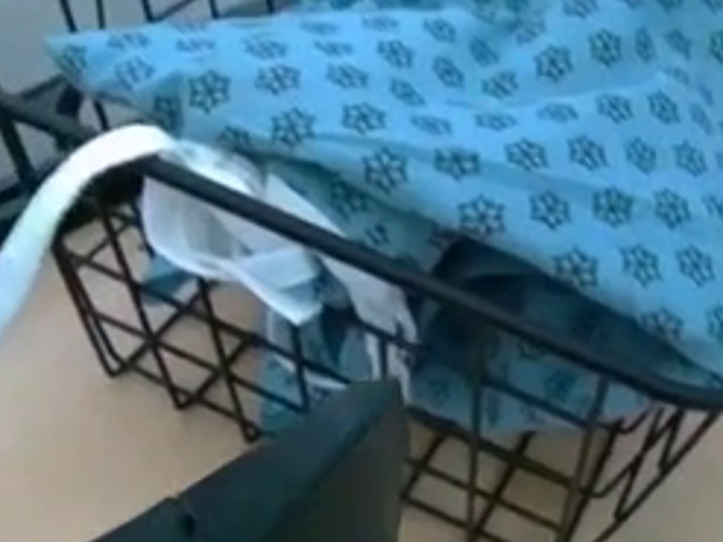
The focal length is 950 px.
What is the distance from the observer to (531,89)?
0.789 feet

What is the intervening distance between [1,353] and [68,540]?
0.08 metres

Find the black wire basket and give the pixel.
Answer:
(537, 493)

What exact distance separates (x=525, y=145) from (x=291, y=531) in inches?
6.29

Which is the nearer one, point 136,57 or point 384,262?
point 384,262

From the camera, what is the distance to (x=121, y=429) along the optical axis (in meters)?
0.32

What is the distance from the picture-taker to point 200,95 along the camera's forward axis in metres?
0.24

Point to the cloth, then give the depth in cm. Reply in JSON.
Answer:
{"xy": [563, 51], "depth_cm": 24.5}

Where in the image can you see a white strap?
(7, 288)

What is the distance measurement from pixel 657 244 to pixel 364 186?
2.68 inches

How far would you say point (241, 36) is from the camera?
0.25m

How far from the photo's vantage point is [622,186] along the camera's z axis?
8.56 inches

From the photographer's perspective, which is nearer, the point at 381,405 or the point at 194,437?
the point at 381,405

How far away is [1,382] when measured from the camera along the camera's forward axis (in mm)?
334

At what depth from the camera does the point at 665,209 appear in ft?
0.71

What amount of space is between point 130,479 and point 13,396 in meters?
0.05

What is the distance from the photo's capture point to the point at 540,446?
0.32 metres

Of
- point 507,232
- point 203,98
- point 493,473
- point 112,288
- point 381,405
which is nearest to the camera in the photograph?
point 381,405

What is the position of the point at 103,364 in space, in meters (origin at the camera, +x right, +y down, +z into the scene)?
(-0.081, 0.030, 0.335)

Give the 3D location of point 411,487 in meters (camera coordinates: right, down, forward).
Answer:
(0.017, 0.068, 0.304)
